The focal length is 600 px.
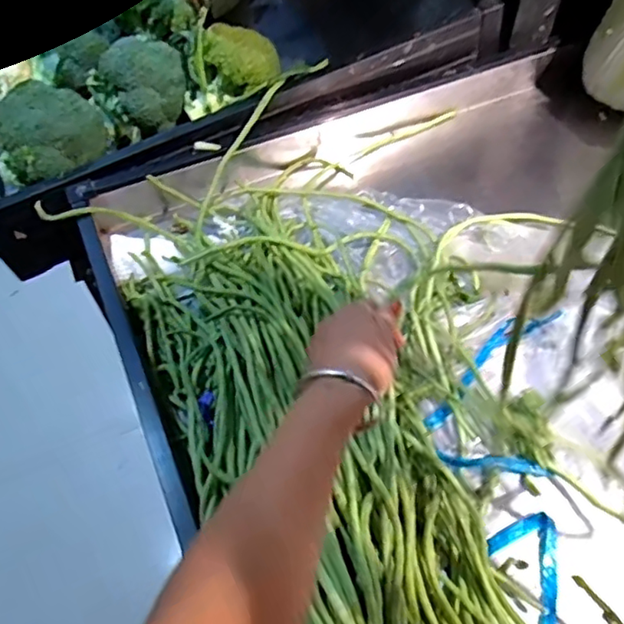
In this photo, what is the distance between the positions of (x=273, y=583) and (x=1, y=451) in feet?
5.126

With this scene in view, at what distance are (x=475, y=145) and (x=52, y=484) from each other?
4.270ft

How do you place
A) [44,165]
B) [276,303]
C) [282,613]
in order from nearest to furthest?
[282,613] < [276,303] < [44,165]

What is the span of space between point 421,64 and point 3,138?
57.9 centimetres

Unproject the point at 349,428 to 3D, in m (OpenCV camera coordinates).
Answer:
(0.022, 0.069, 0.358)

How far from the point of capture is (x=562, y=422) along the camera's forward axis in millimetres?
604

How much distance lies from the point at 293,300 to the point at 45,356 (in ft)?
4.248

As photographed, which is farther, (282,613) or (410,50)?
(410,50)

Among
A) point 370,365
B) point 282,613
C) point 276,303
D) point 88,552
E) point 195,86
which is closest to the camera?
point 282,613

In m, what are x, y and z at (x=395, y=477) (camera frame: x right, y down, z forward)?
(0.076, 0.150, 0.543)

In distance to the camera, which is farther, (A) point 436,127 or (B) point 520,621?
(A) point 436,127

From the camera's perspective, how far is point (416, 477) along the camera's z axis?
23.29 inches

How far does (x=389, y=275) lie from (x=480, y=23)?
411mm

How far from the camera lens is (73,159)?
2.612ft

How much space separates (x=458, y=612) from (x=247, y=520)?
0.334m

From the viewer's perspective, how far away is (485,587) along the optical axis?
519 millimetres

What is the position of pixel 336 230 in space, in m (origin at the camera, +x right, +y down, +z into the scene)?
(0.034, -0.111, 0.817)

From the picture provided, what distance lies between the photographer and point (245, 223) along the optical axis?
795 millimetres

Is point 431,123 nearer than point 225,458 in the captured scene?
No

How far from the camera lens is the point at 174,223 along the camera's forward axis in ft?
2.719

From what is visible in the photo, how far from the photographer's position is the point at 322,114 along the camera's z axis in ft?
2.883

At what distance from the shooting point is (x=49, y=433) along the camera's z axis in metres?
1.614

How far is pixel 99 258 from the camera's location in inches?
28.15
